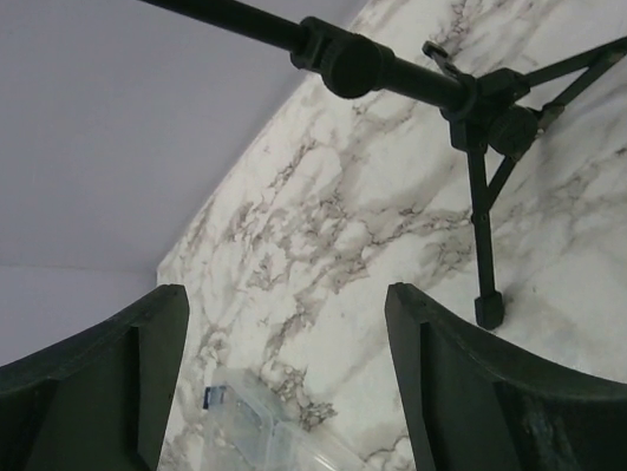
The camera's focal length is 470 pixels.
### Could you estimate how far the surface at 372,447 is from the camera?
approximately 34.7 centimetres

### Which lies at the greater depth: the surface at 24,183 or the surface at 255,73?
the surface at 24,183

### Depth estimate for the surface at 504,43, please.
approximately 28.5 centimetres

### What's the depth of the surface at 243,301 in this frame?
approximately 56.4 centimetres

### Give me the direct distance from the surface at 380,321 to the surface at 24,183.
approximately 53.1 centimetres

